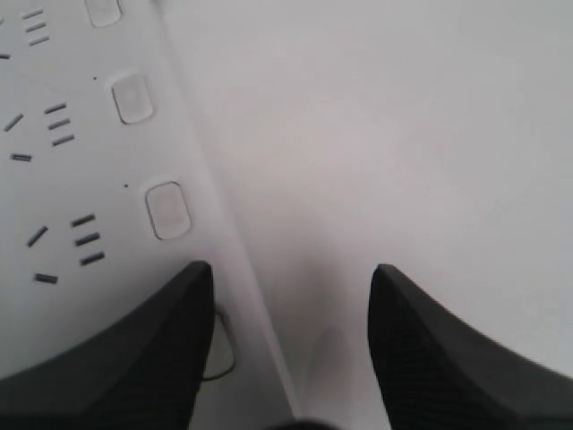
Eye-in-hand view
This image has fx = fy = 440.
fingertips to the strip at [55, 178] along approach axis: 2.5 cm
lateral correction for the strip at [55, 178]: left
required vertical fingertip shift to the strip at [55, 178], wrist frame: up 3.2 cm
